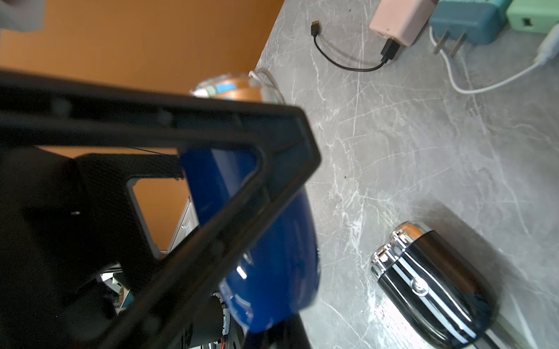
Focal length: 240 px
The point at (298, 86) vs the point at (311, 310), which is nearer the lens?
the point at (311, 310)
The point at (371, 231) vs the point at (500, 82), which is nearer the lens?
the point at (500, 82)
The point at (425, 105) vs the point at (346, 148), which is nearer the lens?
the point at (425, 105)
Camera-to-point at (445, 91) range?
195mm
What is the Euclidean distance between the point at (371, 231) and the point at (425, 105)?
113mm
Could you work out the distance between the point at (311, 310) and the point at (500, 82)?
250mm
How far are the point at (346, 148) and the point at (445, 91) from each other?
96mm
